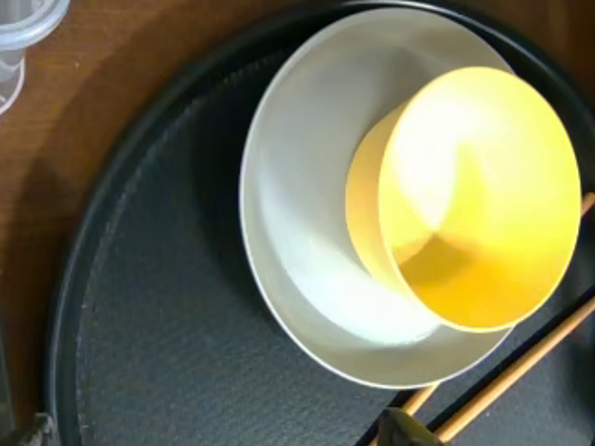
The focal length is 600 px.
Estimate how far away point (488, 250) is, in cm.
31.5
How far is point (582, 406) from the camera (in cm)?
36.7
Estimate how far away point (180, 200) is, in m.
0.28
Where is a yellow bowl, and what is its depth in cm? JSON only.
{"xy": [462, 184], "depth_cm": 32.5}
